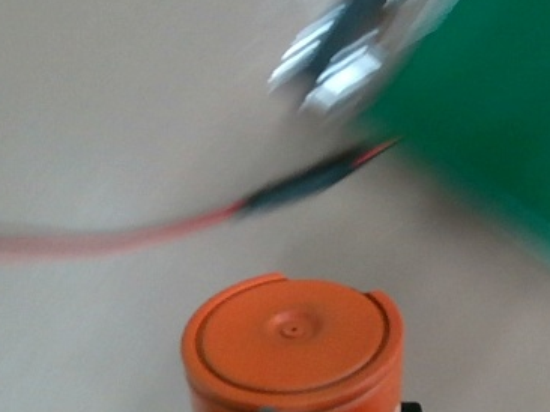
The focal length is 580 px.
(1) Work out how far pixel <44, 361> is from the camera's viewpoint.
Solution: The camera is 12.0 inches from pixel <44, 361>.
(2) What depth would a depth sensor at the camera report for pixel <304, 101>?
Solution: Looks like 9.8 inches.
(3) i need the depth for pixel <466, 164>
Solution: Somewhere near 7.3 inches.
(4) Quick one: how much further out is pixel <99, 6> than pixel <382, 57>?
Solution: 2.7 inches.
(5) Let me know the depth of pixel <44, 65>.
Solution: I'd say 10.2 inches.
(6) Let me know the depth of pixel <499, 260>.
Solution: Approximately 10.3 inches.
